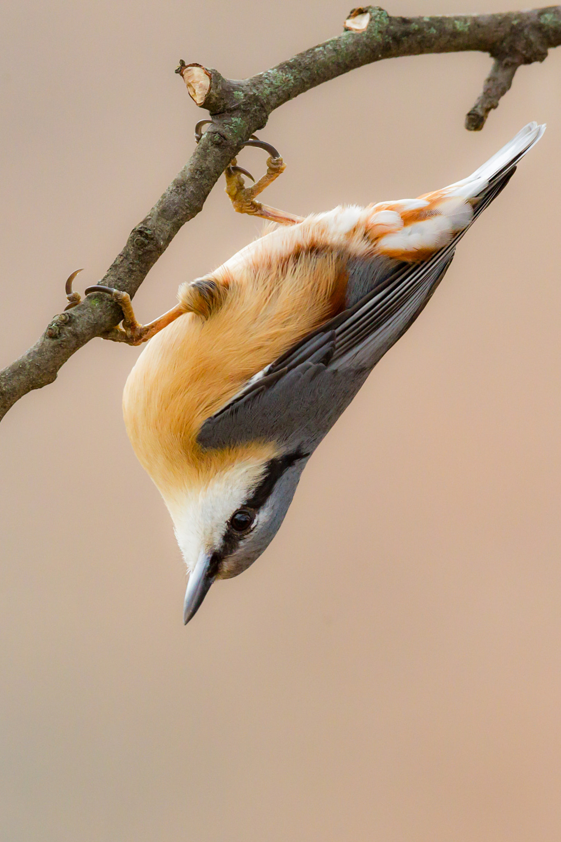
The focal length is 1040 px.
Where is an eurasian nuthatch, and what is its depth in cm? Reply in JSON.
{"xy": [282, 352], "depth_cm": 22.9}
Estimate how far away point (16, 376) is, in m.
0.195
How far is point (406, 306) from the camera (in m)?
0.240
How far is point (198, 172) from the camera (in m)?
0.211
